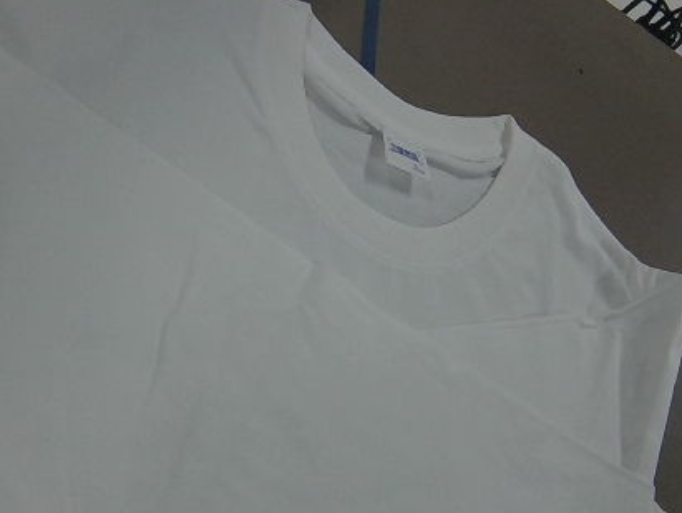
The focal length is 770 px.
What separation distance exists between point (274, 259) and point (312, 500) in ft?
0.356

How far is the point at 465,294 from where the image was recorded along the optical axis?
0.424 meters

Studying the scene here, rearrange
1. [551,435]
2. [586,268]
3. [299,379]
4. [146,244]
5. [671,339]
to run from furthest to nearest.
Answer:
[586,268]
[671,339]
[551,435]
[299,379]
[146,244]

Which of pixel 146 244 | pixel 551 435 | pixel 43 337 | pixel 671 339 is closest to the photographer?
pixel 43 337

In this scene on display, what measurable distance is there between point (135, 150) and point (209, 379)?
10.1 centimetres

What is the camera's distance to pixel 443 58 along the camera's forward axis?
0.465 metres

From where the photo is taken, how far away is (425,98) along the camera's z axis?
44.6 centimetres

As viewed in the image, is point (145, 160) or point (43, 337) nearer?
point (43, 337)

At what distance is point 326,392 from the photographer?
1.157 ft

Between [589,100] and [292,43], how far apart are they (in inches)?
9.98

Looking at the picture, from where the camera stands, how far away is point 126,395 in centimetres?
29.6

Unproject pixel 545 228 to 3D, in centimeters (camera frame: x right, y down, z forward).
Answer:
(12.6, -1.7, 48.1)

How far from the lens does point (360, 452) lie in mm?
355

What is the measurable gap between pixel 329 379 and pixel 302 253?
6.1 cm

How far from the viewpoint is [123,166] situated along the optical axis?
1.050ft

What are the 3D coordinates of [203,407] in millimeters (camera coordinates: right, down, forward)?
(-57, 62, 314)

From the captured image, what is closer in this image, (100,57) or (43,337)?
(43,337)

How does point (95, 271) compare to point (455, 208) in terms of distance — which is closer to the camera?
point (95, 271)

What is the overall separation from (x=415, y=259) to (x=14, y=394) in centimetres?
21.3

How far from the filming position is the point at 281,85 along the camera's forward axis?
0.382 m

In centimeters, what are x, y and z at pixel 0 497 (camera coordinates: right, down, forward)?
(-11.7, 8.3, 26.0)

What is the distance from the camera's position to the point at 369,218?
396mm

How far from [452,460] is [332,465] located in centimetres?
7.4
